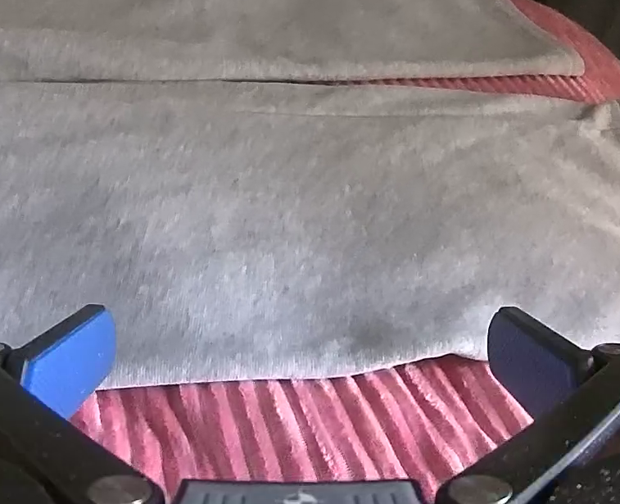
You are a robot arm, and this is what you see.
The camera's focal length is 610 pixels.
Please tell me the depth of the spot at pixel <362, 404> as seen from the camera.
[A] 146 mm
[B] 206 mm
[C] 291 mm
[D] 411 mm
[C]
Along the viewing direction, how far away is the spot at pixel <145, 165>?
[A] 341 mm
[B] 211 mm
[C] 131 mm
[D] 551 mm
[A]
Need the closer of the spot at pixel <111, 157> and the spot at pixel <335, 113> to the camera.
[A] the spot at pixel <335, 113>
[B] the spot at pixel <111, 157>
[B]
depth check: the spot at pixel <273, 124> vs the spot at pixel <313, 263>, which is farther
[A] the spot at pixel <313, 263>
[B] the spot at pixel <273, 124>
[B]
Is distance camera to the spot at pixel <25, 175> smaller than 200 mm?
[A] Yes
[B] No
[B]
